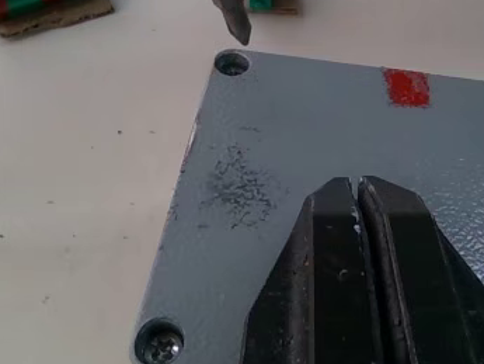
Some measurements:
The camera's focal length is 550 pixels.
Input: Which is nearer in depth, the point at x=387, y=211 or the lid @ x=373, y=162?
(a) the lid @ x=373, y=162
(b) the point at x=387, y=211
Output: b
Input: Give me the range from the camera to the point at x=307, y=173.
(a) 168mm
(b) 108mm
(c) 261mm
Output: b
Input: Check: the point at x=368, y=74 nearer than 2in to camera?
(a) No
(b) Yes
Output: a
